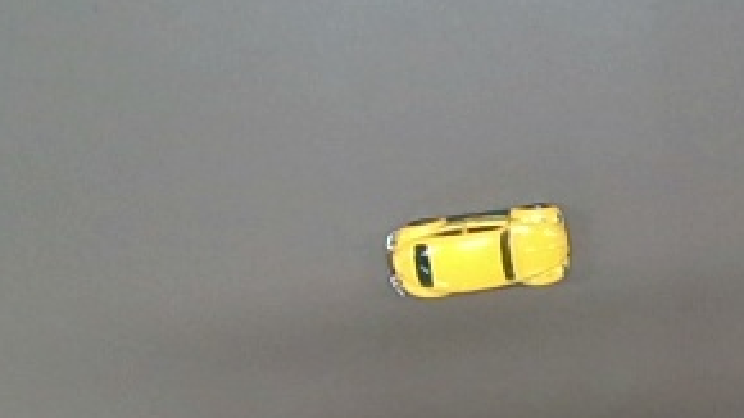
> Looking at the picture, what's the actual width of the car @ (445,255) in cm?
Approximately 4.6 cm
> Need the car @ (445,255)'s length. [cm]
Approximately 10.7 cm
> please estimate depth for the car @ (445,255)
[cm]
Approximately 58.2 cm
